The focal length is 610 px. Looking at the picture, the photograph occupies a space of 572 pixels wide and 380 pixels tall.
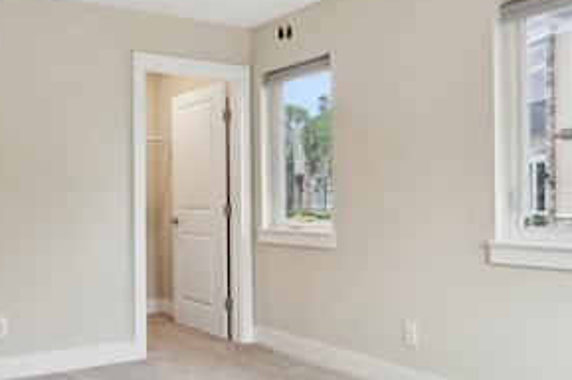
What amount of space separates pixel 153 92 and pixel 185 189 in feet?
4.32

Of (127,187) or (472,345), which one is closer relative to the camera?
(472,345)

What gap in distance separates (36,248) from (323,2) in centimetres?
253

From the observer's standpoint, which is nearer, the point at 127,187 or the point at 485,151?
the point at 485,151

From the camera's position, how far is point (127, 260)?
13.7 feet

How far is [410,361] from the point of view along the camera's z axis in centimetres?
370

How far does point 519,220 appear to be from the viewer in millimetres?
3387

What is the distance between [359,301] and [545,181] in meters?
1.28

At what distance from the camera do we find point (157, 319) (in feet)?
18.3

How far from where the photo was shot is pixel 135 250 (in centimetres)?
420

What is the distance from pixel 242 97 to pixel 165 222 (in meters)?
1.87

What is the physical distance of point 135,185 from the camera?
13.8ft

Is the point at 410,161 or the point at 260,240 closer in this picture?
the point at 410,161

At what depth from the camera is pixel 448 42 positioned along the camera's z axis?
357 cm

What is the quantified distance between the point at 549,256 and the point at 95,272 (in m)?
2.65

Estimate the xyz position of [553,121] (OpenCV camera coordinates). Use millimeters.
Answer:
(1256, -328, 3301)

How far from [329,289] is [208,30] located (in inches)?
83.5

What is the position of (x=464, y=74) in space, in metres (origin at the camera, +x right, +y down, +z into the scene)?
(0.90, -0.61, 3.50)

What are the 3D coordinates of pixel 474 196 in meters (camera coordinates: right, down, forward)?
(0.94, 0.04, 3.45)

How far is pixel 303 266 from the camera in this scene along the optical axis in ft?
14.3

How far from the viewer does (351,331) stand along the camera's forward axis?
4.02 meters
